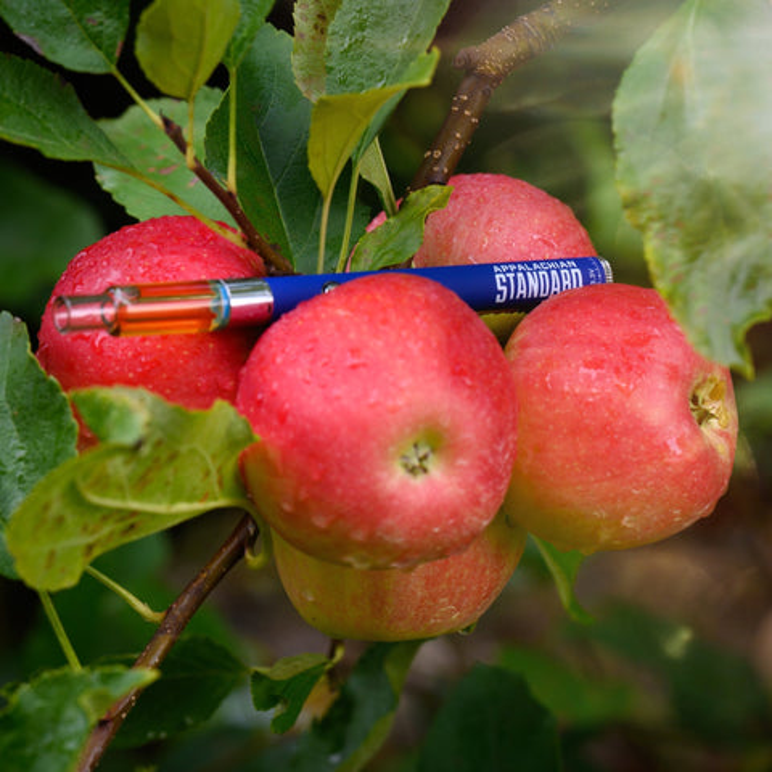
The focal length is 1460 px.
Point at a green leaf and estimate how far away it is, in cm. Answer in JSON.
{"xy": [126, 481], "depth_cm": 31.2}
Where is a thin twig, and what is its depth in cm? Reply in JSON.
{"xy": [229, 205], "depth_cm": 36.5}
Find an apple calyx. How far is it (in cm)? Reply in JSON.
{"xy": [710, 402], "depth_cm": 37.1}
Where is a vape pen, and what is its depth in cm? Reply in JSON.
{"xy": [290, 291], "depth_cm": 35.1}
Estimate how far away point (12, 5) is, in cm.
34.4
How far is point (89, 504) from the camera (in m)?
0.312
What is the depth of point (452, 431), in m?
0.326
